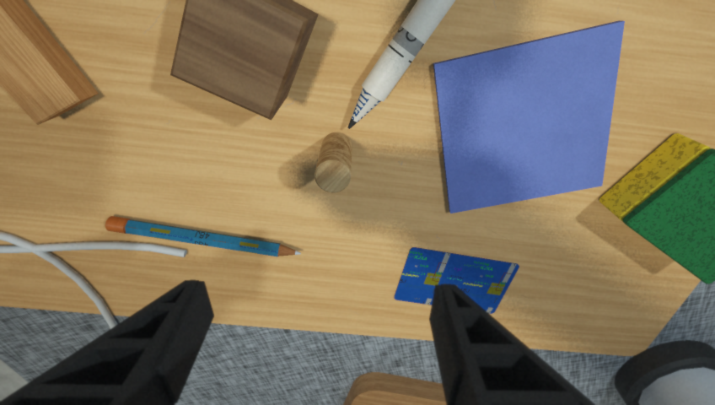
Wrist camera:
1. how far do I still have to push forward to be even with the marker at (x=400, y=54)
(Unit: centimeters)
The marker at (x=400, y=54) is 12.0 cm ahead.
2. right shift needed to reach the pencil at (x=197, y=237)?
No
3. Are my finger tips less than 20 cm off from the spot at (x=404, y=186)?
Yes
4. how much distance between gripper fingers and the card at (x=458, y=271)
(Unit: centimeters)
19.0 cm in a straight line.
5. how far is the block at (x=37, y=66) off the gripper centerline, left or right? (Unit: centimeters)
Roughly 15.4 cm to the left for the block at (x=37, y=66).
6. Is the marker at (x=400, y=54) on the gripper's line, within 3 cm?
No
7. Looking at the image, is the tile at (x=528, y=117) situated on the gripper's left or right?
Going by the photo, right.
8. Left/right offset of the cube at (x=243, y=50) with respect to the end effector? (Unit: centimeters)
Close to 3.8 cm to the left.
